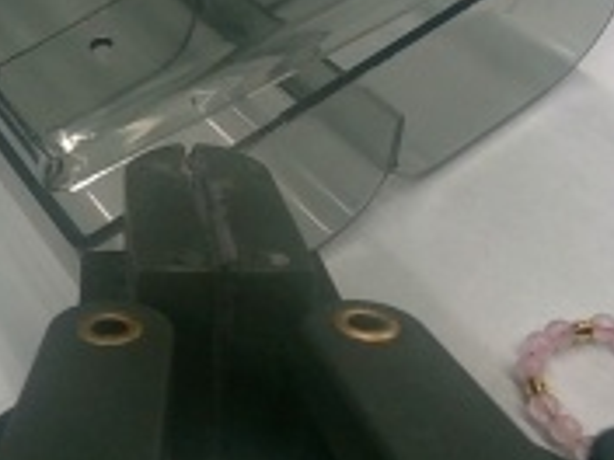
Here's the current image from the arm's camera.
What's the depth to pixel x=368, y=447? Tell me briefly.
6.2 cm or so.

What's the depth to pixel x=350, y=277? Tell me briefly.
14.5 cm or so.

What's the depth to pixel x=252, y=193? Tell me briefly.
9.6 cm or so.

What's the depth to pixel x=277, y=416? Tell me briefly.
8.2 cm or so.

